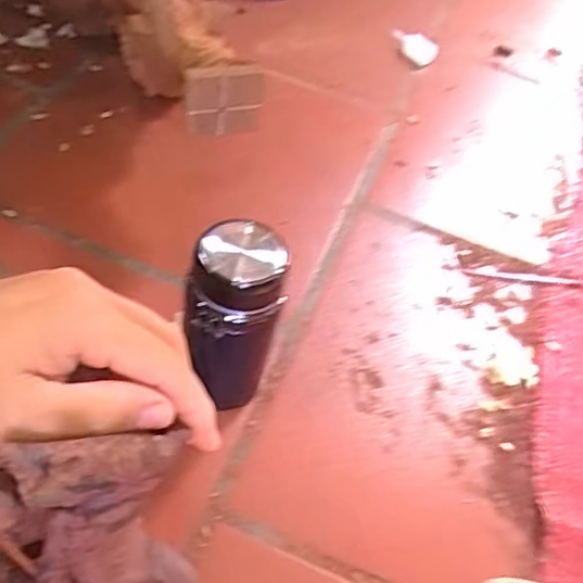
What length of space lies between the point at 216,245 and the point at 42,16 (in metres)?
0.77

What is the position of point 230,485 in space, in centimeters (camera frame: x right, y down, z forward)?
(-6.4, 19.9, 65.2)

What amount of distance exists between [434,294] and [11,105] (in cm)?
68.8

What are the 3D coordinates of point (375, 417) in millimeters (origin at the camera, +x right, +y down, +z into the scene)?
(91, 144, 739)

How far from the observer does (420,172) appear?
103.2 centimetres

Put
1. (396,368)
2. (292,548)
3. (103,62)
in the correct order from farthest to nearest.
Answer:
(103,62), (396,368), (292,548)

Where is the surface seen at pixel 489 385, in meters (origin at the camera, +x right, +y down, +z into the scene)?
(0.232, 0.114, 0.792)

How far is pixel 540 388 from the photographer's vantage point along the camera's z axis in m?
0.80

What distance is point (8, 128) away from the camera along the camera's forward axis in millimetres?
940

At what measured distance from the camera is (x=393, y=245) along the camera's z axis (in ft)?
3.01

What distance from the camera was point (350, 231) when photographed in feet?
3.03

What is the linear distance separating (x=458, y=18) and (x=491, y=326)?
78.7cm

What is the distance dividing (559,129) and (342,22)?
0.43 meters

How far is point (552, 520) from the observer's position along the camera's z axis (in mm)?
672

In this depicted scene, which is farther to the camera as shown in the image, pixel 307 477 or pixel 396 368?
pixel 396 368

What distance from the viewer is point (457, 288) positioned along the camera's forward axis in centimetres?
88.9

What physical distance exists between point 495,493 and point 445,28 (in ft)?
3.19

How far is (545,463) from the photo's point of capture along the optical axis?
0.73 m

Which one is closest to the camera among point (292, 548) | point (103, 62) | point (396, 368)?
point (292, 548)

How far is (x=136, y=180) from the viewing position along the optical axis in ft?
2.88

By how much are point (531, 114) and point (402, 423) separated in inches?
26.92

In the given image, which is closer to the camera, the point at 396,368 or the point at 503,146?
the point at 396,368

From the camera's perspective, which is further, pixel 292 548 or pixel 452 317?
pixel 452 317
